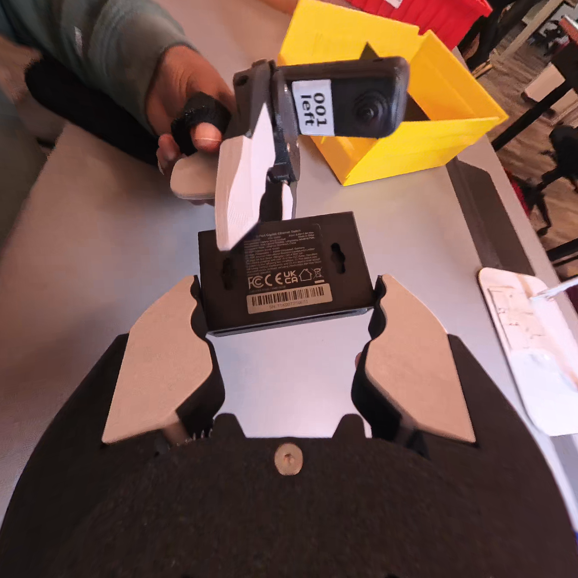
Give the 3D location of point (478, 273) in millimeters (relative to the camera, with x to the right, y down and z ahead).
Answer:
(292, -24, 373)

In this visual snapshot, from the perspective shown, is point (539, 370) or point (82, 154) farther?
point (539, 370)

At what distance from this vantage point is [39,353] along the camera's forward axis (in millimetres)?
170

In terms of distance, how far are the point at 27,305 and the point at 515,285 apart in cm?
59.1

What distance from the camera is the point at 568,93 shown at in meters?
3.500

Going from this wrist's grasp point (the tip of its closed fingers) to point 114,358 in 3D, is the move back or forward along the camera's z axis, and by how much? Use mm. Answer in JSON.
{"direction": "back", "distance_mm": 68}

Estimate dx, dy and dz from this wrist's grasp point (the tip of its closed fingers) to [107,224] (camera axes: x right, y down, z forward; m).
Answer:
(-0.164, -0.050, 0.075)

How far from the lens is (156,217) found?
9.34 inches

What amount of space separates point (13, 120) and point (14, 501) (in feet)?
0.980

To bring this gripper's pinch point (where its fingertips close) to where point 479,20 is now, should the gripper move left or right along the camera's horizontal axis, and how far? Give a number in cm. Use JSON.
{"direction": "right", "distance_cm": 190.9}

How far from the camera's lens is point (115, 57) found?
0.614 feet

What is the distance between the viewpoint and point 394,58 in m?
0.153

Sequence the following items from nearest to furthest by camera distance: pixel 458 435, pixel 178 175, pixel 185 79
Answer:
pixel 458 435, pixel 178 175, pixel 185 79

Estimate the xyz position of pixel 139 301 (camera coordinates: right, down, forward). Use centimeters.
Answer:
(-12.5, 1.1, 20.4)

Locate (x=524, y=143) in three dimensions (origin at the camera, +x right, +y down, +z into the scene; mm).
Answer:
(2840, -1758, 2924)

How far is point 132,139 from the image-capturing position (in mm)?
243

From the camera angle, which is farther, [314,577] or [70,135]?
[70,135]

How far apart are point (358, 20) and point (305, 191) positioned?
260 millimetres

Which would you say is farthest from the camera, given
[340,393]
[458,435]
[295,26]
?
[295,26]

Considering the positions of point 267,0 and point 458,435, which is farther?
point 267,0

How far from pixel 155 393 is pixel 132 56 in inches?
9.72

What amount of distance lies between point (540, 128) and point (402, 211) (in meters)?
4.930

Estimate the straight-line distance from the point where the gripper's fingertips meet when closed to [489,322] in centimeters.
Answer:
34.4

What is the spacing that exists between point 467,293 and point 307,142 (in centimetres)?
32.0

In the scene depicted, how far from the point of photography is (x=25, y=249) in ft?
0.627

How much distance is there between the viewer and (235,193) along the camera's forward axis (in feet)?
0.369

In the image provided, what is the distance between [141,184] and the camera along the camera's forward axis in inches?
9.63
